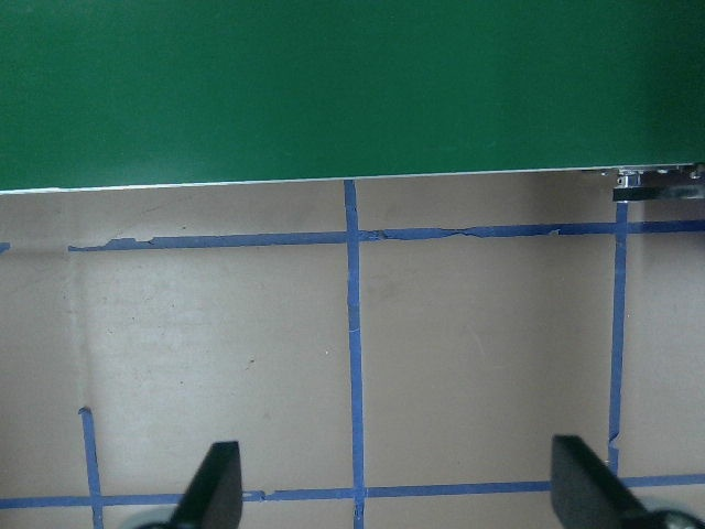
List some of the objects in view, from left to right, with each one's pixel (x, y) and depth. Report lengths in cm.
- green board: [94, 93], 36.6 cm
- black metal bracket: [678, 182], 39.3 cm

